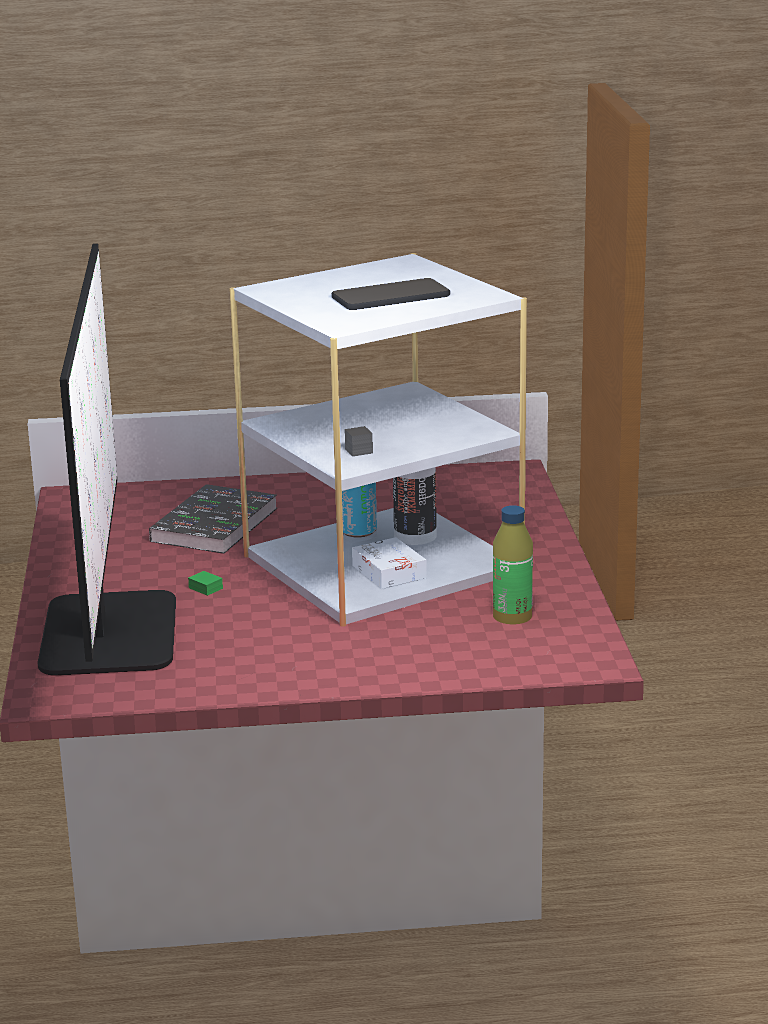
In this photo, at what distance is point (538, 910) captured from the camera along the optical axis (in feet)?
11.172

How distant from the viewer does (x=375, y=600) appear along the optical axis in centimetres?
257.6

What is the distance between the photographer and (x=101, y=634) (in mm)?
2502

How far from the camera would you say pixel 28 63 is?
4.400 metres

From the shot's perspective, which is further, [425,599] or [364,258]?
[364,258]

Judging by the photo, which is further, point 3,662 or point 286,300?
point 3,662

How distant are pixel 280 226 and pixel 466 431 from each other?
216.1cm

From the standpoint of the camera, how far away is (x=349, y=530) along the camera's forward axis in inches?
108.72

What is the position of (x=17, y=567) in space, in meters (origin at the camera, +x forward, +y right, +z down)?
(4.828, -0.913, 0.138)

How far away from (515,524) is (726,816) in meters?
1.425

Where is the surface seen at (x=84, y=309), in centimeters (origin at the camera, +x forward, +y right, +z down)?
(235.5, -36.4, -24.6)

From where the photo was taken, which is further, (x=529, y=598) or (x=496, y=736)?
(x=496, y=736)

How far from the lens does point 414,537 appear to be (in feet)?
8.971

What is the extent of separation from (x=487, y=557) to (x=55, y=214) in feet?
7.213

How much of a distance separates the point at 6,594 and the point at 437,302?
2426 mm

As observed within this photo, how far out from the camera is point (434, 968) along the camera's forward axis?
3.288 m

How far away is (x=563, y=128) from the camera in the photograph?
4.718 metres
